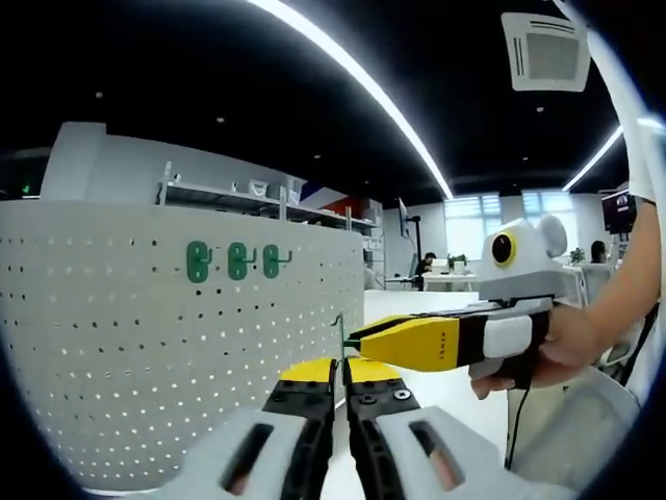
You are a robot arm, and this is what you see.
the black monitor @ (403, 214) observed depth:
2084 mm
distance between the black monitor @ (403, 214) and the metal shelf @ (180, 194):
2310 mm
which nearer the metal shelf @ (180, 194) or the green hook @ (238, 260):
The green hook
